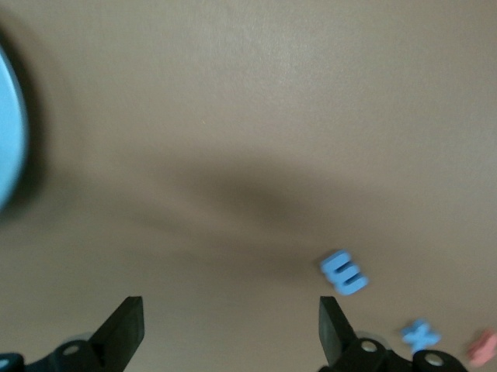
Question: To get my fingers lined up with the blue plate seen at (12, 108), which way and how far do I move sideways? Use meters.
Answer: 0.160 m left

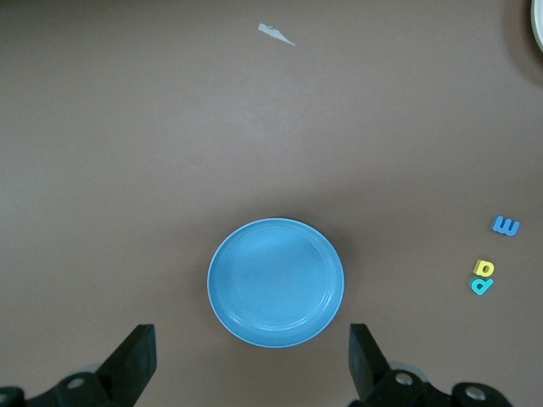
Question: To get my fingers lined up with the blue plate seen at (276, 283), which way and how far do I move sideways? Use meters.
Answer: 0.013 m right

